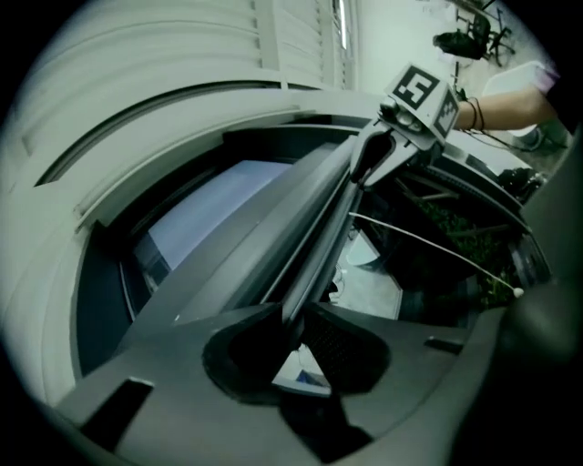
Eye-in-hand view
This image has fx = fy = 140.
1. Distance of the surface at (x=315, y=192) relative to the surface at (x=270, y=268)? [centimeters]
About 9.7 centimeters
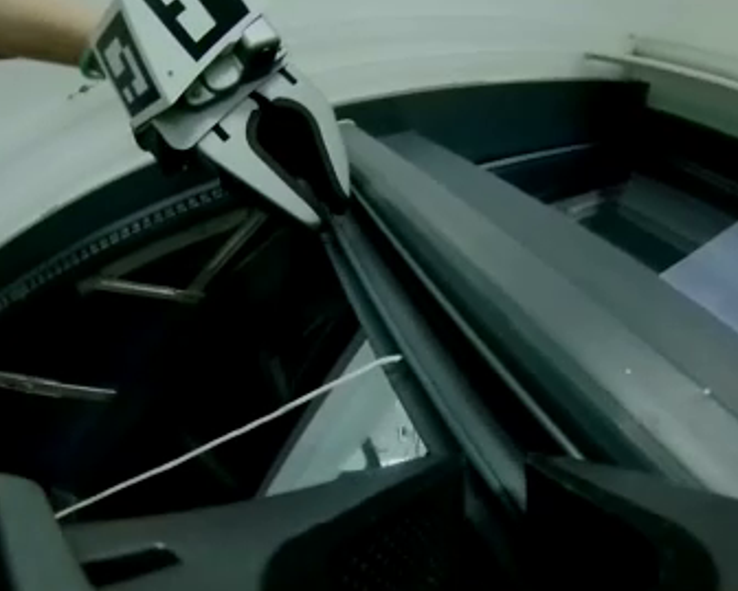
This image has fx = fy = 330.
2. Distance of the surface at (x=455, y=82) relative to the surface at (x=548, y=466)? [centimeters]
About 54.4 centimeters
